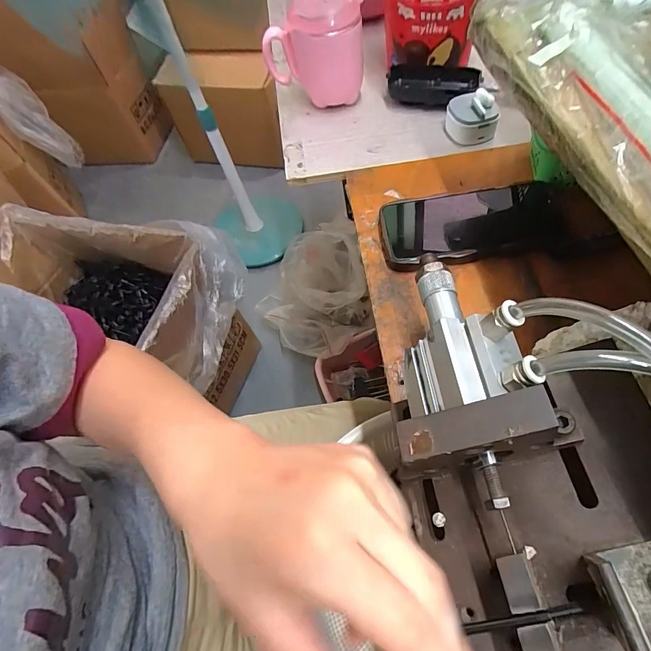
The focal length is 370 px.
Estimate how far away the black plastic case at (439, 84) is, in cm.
46.7
